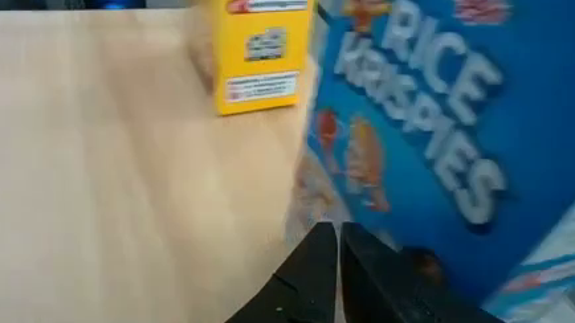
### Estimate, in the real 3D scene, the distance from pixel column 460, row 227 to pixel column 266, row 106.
15 cm

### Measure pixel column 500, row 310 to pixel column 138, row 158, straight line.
15 cm

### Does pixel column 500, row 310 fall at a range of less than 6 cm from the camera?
No

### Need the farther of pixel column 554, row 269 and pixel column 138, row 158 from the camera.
Pixel column 138, row 158

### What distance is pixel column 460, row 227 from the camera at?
8 cm

